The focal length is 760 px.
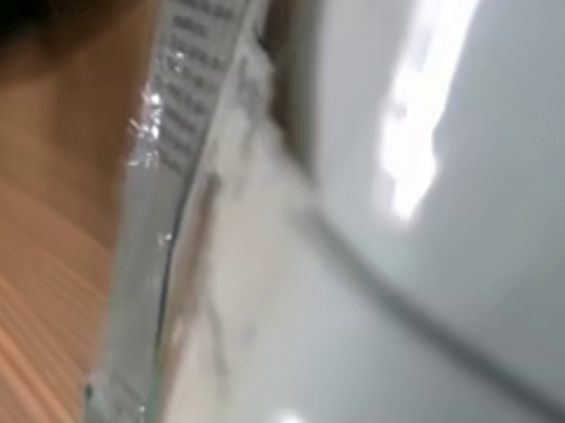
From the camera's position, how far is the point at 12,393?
0.25 m

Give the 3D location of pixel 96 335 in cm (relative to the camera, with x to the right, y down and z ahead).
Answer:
(-5.5, 3.7, 21.7)

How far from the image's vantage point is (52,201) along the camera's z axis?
9.60 inches

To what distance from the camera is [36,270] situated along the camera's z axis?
247 millimetres

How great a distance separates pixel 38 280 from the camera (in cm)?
24.5

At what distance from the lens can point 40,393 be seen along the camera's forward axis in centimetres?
23.6

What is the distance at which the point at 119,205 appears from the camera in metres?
0.21

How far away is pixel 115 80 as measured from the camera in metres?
0.23

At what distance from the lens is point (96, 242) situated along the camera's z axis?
22.3 centimetres

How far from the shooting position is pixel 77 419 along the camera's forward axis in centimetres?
21.9
